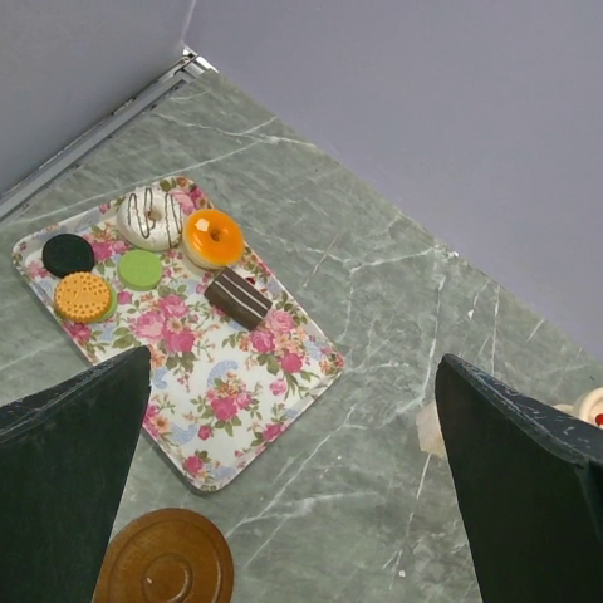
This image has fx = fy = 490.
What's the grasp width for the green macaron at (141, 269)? Just about 1.6 in.
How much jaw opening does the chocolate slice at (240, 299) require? Maybe 1.6 in.
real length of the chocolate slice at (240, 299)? Somewhere around 2.6 in.
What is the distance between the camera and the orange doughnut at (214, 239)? 21.0 in.
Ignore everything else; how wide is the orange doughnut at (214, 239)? Roughly 2.6 in.
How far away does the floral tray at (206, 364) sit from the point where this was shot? Looks like 19.4 in.
